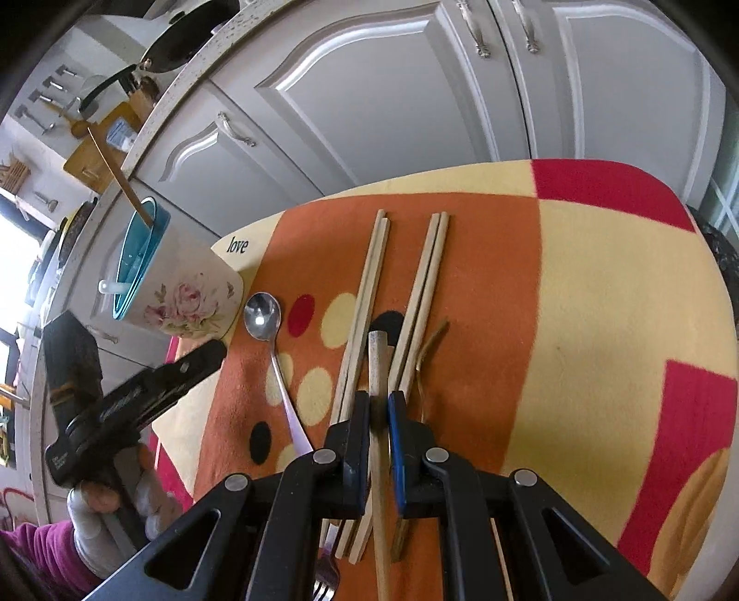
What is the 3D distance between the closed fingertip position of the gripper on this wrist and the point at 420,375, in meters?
0.041

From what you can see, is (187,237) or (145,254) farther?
(187,237)

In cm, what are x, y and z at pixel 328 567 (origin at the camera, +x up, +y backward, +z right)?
(-15.5, -13.5, -2.9)

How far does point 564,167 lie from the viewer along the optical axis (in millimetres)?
154

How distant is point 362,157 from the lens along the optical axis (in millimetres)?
475

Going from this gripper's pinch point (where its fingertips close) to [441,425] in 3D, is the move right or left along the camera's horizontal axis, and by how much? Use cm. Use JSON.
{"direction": "right", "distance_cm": 3.6}

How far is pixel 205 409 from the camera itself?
0.824ft

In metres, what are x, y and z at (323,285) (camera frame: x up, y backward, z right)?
(0.034, -0.224, -0.039)

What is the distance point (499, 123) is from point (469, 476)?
491 millimetres

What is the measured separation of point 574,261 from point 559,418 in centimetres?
9.1

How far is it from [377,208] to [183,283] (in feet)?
0.608

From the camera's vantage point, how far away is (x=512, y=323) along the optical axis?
0.472ft

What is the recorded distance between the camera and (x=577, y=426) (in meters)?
0.108

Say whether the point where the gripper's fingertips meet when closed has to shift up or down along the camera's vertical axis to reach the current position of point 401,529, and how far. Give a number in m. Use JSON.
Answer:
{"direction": "down", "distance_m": 0.074}

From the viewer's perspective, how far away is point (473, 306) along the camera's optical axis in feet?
0.520

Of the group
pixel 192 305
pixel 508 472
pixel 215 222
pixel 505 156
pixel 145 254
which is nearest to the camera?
pixel 508 472

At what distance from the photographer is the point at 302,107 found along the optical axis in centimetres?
36.9

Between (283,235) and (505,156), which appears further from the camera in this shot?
(505,156)

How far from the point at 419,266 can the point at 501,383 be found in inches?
3.54

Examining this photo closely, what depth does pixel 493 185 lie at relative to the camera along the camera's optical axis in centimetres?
17.9

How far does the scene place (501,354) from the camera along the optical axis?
0.141 metres

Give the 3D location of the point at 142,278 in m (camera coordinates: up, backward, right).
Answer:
(0.041, -0.177, -0.191)

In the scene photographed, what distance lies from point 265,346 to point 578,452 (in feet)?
0.781

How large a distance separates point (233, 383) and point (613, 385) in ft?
0.947

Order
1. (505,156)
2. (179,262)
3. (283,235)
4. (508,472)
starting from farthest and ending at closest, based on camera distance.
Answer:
(505,156)
(283,235)
(179,262)
(508,472)

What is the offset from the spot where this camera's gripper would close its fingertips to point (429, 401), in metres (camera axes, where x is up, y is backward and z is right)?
(-0.004, -0.023, 0.030)

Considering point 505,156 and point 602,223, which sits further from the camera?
point 505,156
